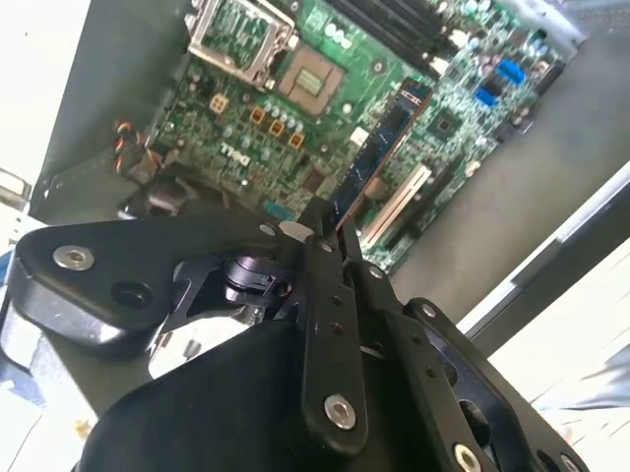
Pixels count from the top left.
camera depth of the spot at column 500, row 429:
86 mm
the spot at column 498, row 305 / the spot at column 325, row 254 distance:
139 mm
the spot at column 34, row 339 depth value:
67 mm
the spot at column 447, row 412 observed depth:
71 mm
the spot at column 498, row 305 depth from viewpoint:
213 mm
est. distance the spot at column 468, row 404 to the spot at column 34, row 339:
94 mm
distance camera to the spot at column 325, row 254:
120 mm
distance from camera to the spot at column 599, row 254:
192 mm
